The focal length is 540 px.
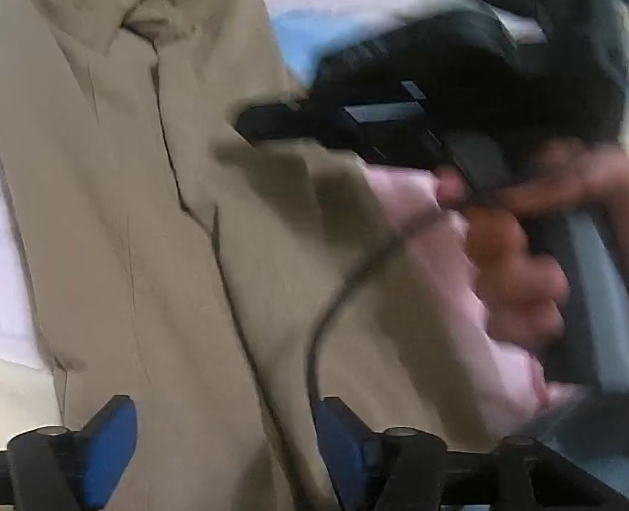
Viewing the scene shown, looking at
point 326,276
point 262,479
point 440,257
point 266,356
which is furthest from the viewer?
point 440,257

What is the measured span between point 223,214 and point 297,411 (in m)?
0.102

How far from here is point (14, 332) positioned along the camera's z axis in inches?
7.15

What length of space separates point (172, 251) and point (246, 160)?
80 millimetres

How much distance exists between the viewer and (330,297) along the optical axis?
0.249 metres

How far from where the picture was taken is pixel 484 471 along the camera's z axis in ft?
0.297

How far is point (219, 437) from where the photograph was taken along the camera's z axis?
0.185 m

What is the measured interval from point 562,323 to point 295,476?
0.119 m

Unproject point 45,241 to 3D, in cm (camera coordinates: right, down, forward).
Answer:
(-11.0, -0.6, 20.3)

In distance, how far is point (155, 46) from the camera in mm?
368

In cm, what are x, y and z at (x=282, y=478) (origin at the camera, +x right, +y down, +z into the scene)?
(-1.0, 8.1, 18.5)

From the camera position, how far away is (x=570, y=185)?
0.195 metres

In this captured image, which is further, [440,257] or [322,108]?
[440,257]

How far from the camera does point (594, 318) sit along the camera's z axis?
0.188m

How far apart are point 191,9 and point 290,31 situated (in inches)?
4.16

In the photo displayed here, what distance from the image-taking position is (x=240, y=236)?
0.249 metres

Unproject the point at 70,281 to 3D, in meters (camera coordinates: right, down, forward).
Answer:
(-0.095, 0.010, 0.197)

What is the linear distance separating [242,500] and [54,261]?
0.119m

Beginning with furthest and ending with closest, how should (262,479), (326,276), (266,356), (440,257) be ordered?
(440,257)
(326,276)
(266,356)
(262,479)

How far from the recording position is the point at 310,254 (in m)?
0.262

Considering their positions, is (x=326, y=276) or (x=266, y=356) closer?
(x=266, y=356)

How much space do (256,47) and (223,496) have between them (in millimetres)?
332
